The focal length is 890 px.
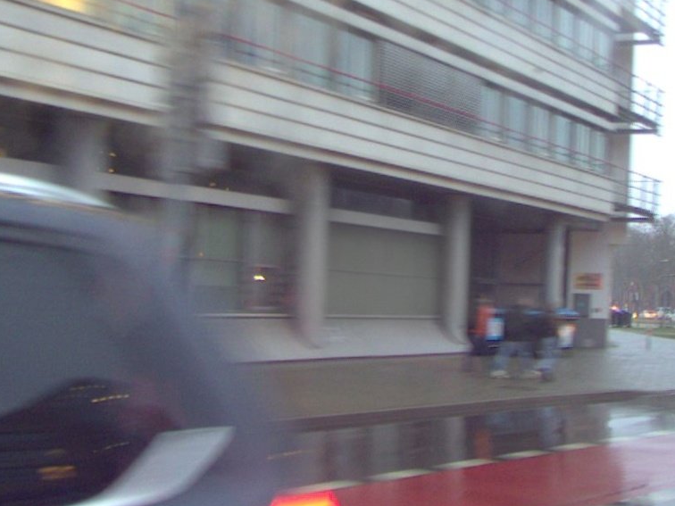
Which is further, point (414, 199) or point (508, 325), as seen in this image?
point (414, 199)

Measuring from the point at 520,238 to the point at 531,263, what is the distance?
105cm

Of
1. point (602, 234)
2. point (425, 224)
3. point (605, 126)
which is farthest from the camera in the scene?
point (602, 234)

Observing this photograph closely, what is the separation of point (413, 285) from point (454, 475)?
5.01 meters

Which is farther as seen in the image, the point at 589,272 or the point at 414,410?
the point at 589,272

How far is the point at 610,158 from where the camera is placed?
113 ft

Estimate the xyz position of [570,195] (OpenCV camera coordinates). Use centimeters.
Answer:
(734, -167, 2802)

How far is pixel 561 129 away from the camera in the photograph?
27.6 meters

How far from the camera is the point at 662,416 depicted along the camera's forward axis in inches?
530

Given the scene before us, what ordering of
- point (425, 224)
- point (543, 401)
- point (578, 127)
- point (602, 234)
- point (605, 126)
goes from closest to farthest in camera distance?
1. point (543, 401)
2. point (425, 224)
3. point (578, 127)
4. point (605, 126)
5. point (602, 234)

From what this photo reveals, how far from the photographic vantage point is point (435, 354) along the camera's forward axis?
22.8 meters

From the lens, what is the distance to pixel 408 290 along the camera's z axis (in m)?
23.5

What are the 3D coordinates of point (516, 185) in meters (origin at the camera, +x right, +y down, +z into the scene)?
(5.13, -1.80, 25.31)

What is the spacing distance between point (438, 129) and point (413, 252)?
317 cm

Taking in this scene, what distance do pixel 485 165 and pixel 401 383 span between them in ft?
31.9

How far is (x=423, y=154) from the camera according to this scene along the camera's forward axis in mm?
21778

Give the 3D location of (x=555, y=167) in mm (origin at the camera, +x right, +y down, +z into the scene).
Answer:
(6627, -2430, 27097)

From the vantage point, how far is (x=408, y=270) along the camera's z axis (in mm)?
23519

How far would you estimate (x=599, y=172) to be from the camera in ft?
97.2

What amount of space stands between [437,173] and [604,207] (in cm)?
977

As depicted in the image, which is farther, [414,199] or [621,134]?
[621,134]

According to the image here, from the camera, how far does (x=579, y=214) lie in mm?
34791

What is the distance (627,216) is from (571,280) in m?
3.11
